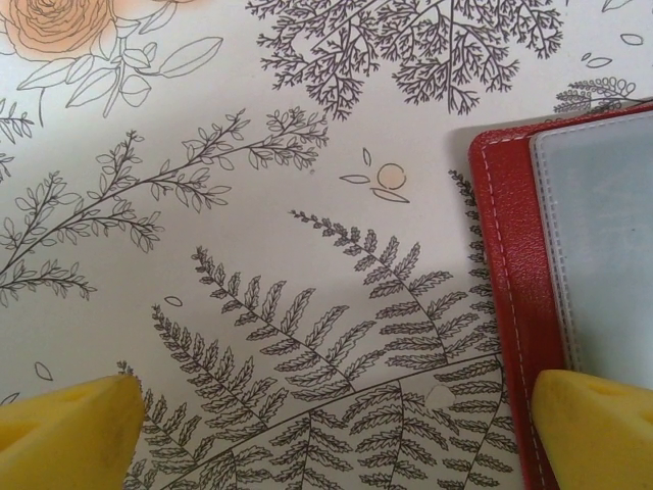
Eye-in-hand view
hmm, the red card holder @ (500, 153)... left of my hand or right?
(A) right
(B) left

(A)

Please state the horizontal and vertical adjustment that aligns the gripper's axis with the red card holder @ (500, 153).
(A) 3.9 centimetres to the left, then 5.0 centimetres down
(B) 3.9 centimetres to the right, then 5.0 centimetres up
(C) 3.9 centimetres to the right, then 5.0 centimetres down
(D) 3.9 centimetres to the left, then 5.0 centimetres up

(B)

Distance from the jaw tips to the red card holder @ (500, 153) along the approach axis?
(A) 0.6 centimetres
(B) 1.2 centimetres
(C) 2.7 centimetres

(C)

